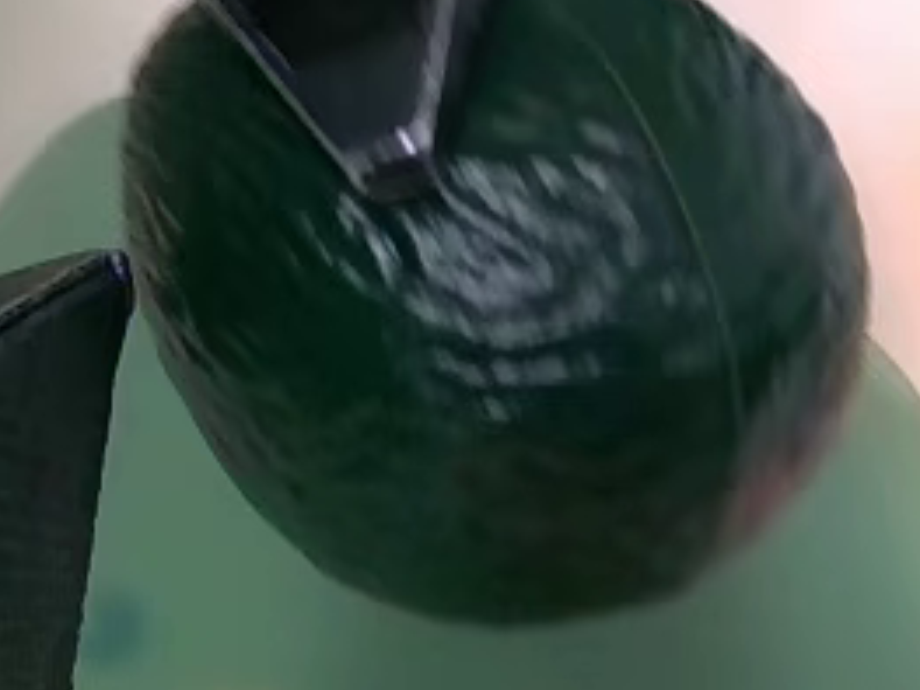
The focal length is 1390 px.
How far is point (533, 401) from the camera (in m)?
0.083
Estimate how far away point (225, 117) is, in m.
0.092
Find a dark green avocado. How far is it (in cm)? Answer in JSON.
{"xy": [512, 394], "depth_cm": 8.3}
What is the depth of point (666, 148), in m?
0.088
